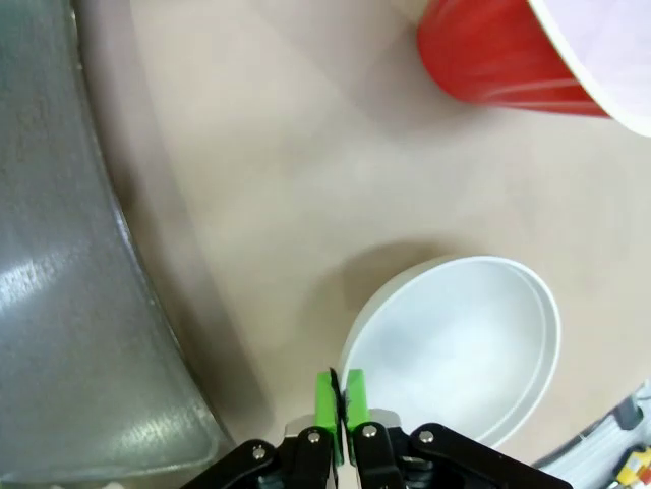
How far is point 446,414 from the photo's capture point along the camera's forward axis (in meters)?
0.163

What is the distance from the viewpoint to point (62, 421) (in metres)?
0.158

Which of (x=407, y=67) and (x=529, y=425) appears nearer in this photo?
(x=407, y=67)

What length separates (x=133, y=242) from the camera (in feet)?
0.495

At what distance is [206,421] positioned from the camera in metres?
0.184

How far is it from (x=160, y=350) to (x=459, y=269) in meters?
0.145

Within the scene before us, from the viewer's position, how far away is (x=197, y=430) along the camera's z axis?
0.600 ft

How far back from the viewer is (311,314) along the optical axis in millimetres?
185

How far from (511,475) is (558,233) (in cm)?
20.0

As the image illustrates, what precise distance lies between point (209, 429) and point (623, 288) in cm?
35.9

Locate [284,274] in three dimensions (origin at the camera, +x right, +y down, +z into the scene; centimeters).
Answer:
(-1.6, 1.1, 17.6)

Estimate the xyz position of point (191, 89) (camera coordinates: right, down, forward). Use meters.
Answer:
(-0.055, -0.071, 0.145)

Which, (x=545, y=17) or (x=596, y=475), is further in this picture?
(x=596, y=475)

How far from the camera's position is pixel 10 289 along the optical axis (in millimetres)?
137

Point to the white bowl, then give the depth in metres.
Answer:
(458, 345), 0.159 metres

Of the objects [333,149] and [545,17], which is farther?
[333,149]

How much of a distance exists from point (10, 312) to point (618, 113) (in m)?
0.257

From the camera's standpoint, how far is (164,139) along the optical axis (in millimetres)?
147
